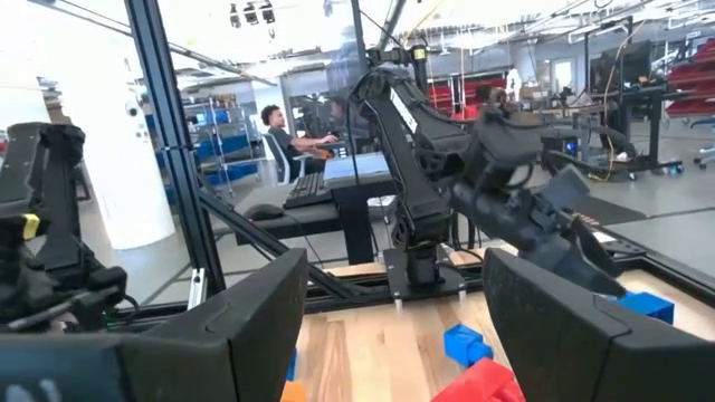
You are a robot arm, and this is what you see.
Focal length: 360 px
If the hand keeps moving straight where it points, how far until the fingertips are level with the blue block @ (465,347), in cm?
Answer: Roughly 25.5 cm ahead of the tips.
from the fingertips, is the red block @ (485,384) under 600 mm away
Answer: yes
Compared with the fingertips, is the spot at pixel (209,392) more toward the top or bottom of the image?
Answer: The spot at pixel (209,392) is closer to the bottom edge than the fingertips.
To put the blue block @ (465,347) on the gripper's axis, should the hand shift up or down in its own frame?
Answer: Shift down.
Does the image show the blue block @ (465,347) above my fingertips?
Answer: No.
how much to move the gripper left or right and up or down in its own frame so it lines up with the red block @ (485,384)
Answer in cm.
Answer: Move the gripper 11.6 cm to the right and 25.0 cm down.
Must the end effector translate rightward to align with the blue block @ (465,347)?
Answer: yes
